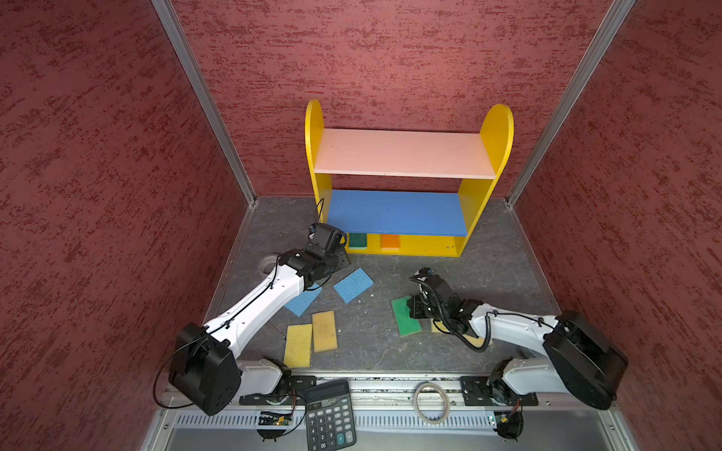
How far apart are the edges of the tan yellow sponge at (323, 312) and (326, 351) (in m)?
0.116
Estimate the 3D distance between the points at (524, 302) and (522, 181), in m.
0.534
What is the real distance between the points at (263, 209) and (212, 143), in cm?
33.1
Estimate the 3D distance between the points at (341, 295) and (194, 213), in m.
0.546
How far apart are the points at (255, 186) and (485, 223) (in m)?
1.022
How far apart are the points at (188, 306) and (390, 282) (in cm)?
64.9
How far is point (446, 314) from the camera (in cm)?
67.8
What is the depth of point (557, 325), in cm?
48.0
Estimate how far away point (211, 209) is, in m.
0.966
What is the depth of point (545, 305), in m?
0.936
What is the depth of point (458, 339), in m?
0.845
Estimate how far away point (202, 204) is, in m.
0.916
